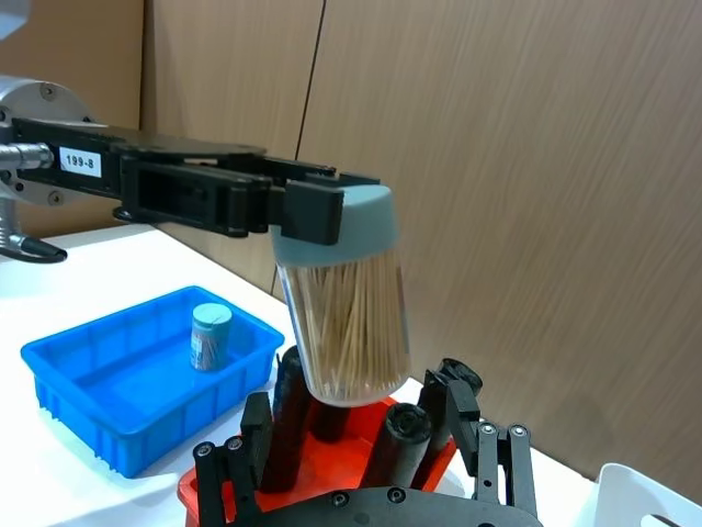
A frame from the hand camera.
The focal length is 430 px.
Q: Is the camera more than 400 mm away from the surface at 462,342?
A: Yes
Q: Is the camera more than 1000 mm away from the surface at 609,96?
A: No
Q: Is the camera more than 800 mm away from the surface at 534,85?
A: No
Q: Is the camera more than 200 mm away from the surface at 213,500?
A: No
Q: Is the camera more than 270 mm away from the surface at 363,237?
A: No
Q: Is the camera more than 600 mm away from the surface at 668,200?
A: No
